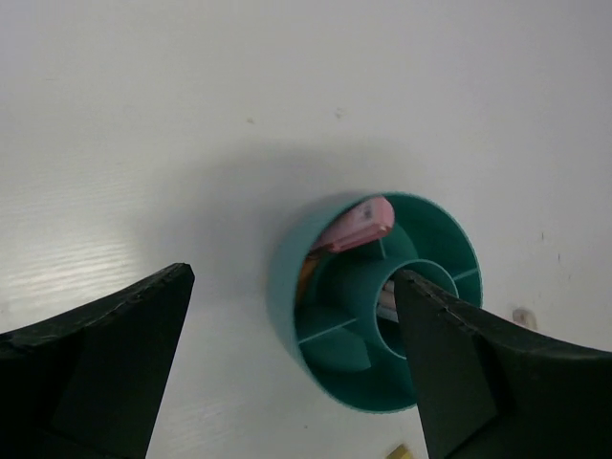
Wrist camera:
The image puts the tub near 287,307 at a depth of 22.8 cm.
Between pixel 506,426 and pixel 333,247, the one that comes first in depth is pixel 506,426.
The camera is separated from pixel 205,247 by 29.9 cm.
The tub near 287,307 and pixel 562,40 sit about 45.7 cm from each other.
